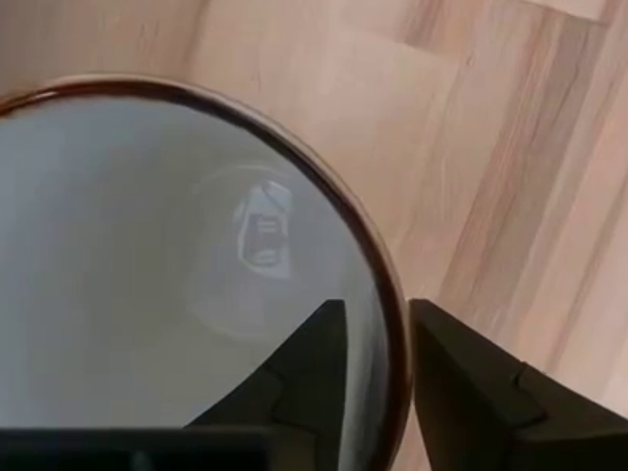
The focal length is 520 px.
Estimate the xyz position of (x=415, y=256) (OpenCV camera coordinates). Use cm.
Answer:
(3.9, 0.8, 19.7)

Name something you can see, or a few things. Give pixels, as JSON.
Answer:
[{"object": "pale bowl", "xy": [102, 274]}]

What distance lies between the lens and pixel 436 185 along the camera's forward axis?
0.631ft

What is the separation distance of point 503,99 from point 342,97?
59 millimetres

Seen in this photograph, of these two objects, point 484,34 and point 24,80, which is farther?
point 24,80

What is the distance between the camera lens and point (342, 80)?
19.1 centimetres

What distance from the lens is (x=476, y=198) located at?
7.54 inches

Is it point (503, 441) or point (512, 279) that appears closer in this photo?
point (503, 441)

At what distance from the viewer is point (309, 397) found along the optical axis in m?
0.07

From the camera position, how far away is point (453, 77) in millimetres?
186

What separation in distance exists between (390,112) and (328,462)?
14.2 cm

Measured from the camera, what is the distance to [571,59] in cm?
18.1

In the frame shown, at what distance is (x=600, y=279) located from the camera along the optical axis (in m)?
0.19

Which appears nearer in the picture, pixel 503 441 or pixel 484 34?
pixel 503 441

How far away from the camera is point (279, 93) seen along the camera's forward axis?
19.4 centimetres

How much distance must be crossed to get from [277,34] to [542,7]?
97mm

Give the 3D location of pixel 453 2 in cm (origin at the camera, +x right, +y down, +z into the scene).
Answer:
(5.1, -8.5, 18.3)

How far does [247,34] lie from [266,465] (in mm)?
183
